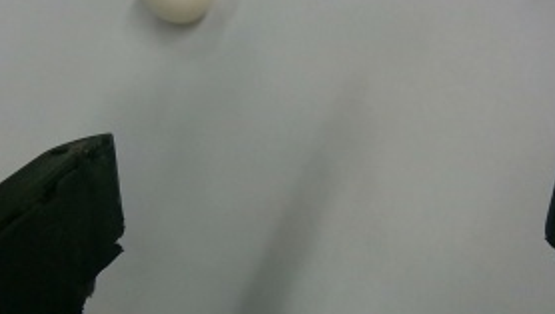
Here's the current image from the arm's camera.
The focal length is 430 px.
- Guess how far point (244, 93) is from the lens. Answer in meters.
- Looks like 0.241 metres.
- What's the range from the camera to point (514, 307)? Answer in meters.
- The depth is 0.213 metres.
- What depth would a depth sensor at the camera report for point (438, 159)? Answer in meters.
- The depth is 0.229 metres.
- how far away is point (14, 137) from the camera in this shot
Answer in meters.
- 0.239 metres, roughly.
- What is the distance between point (244, 93) and point (32, 51), measured point to point? Answer in meters.
- I'd say 0.125 metres.
- Guess how far point (184, 91) is from the lens. Answer in meters.
- 0.242 metres or so.
